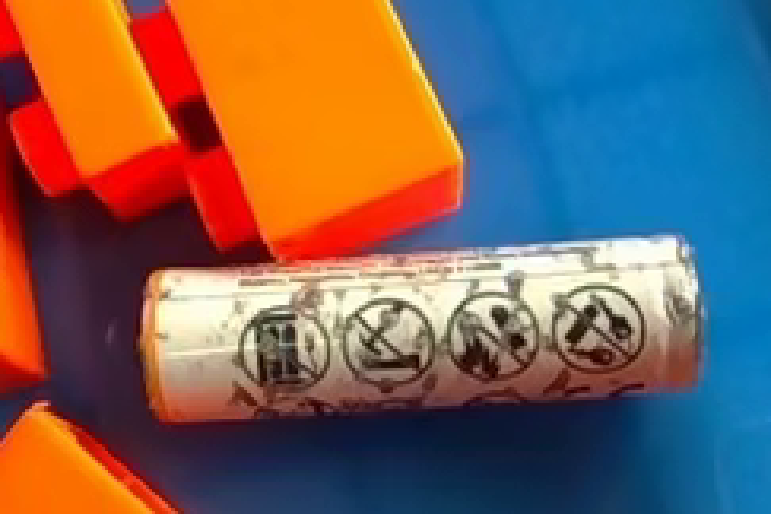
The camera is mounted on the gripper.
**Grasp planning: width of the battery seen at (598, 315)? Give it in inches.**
around 0.5in

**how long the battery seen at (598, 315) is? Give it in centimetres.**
around 4.7cm

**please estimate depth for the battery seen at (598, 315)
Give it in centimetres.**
around 10.4cm

